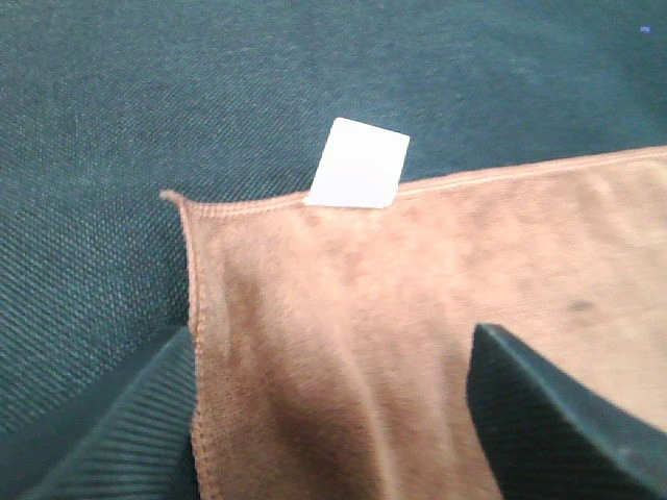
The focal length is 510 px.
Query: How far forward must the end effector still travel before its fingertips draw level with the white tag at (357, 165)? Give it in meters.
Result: 0.096
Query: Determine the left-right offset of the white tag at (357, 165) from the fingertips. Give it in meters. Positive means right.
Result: +0.012
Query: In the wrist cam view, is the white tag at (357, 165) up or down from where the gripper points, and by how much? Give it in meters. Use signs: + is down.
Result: -0.024
